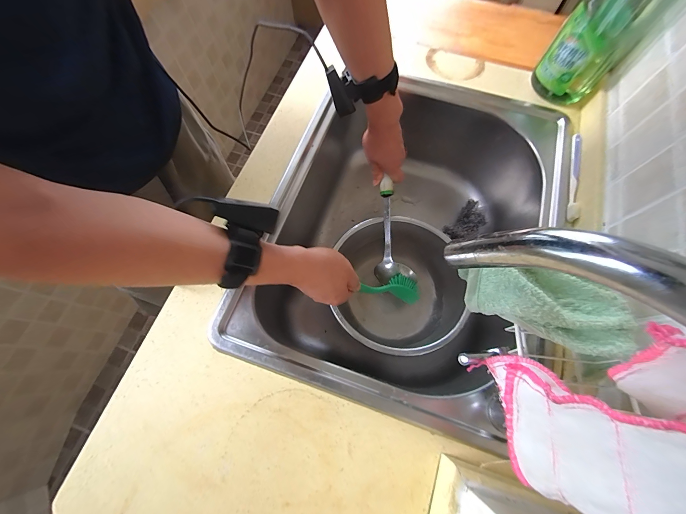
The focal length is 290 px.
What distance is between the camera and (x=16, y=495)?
3.031 feet

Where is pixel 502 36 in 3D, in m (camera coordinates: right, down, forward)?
(0.394, -0.544, 0.714)

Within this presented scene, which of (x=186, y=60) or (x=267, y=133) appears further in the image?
(x=186, y=60)

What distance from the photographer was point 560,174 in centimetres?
50.8

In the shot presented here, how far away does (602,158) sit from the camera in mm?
477

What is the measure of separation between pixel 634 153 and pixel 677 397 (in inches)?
16.40

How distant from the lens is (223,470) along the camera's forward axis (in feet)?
1.16

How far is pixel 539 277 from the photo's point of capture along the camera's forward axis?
0.30 m

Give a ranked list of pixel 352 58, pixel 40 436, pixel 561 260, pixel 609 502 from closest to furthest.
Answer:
pixel 561 260, pixel 609 502, pixel 352 58, pixel 40 436

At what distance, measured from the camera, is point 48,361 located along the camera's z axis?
0.94 meters

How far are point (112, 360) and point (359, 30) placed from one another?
144.1 centimetres

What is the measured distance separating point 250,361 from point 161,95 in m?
0.42

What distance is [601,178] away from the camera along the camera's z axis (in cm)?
46.4

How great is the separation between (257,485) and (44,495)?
1.27 meters

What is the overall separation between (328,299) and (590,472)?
29.8cm

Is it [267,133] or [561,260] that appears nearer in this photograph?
[561,260]

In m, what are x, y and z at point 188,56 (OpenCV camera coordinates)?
(-0.591, -0.768, 1.111)

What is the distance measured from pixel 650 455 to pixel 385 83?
468mm

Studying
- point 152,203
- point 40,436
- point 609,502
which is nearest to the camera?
point 609,502

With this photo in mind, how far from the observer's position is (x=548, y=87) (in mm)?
557

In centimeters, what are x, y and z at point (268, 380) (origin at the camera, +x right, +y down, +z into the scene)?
(-9.9, 16.5, 38.7)

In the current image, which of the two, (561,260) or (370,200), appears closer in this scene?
(561,260)

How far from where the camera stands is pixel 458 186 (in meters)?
0.71
